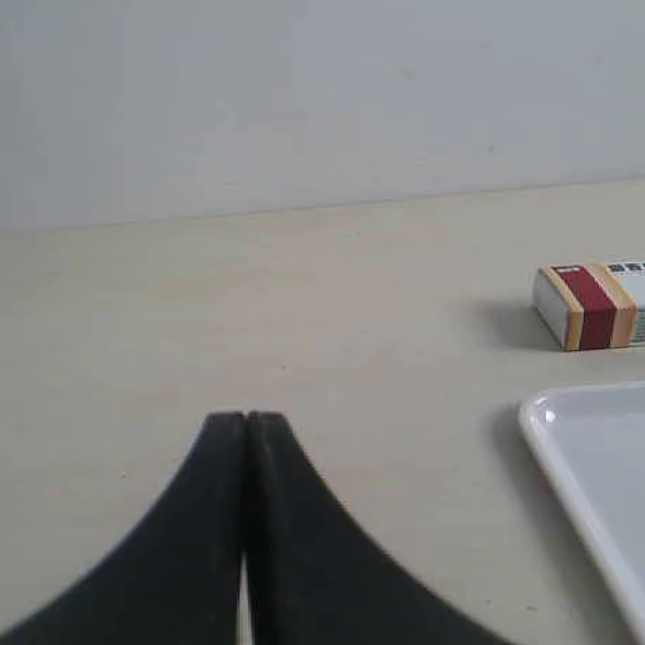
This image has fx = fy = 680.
Compared with the jaws, is the box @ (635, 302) on the left or the right?
Right
After going 70 cm forward, am I still short of the box?
No
